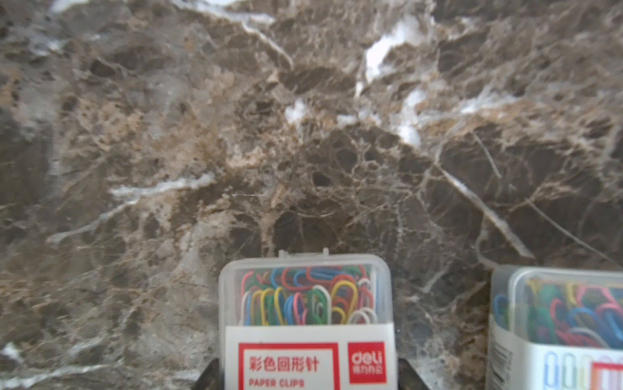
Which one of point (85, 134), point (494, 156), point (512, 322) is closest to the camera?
point (512, 322)

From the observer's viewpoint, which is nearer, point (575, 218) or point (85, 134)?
point (575, 218)

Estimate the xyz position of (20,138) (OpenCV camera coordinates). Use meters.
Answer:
(-0.131, -0.024, 0.128)

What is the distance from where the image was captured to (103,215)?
12.1 cm

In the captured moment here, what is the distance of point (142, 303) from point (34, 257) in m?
0.057

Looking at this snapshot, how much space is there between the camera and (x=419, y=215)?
105mm

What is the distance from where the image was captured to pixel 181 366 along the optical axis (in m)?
0.115

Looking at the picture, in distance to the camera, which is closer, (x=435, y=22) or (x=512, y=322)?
(x=512, y=322)

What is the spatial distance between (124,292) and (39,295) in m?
0.043

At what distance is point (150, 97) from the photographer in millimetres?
120

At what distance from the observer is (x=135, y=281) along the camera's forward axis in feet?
0.389

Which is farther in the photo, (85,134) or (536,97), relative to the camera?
(85,134)

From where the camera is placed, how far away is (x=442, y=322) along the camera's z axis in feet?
0.337

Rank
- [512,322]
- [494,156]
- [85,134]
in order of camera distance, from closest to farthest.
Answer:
[512,322], [494,156], [85,134]

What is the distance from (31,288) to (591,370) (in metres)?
0.208

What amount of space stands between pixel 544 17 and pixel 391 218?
83 millimetres

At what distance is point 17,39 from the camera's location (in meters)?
0.129

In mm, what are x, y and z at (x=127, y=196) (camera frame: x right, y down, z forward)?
(-78, 1, 120)

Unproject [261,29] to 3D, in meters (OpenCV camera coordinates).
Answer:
(-0.020, -0.060, 0.115)

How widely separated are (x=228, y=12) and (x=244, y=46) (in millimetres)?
15

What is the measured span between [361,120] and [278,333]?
0.075 m

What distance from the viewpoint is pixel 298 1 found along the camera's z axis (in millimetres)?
114

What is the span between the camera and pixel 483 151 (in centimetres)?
10.3
